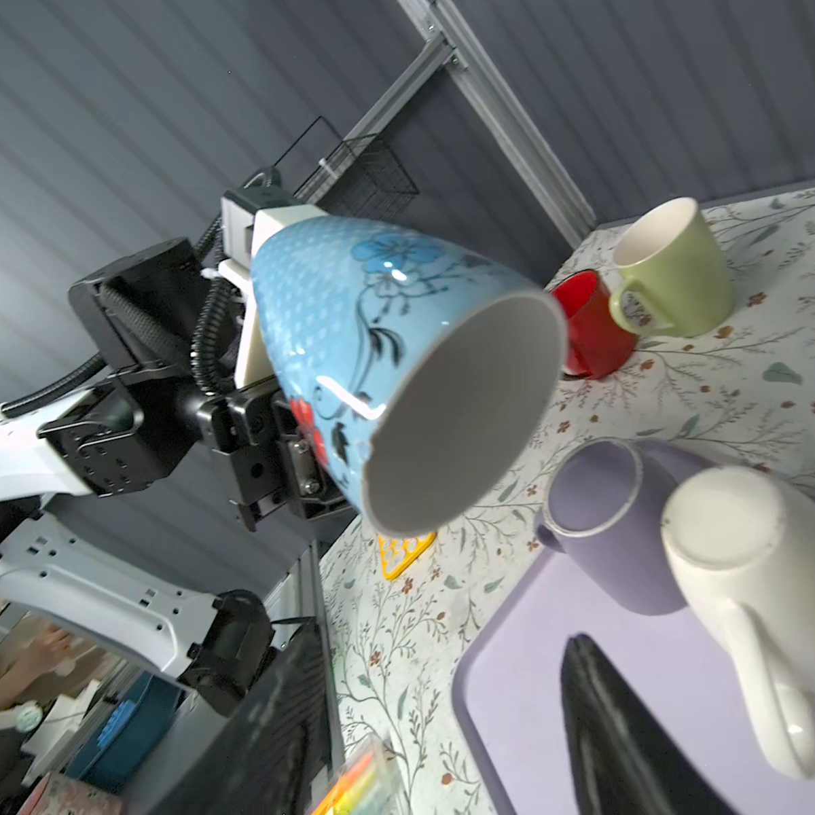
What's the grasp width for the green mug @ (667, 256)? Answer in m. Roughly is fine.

~0.10 m.

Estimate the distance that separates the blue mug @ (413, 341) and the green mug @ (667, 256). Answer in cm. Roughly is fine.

~37 cm.

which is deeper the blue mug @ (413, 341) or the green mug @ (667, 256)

The green mug.

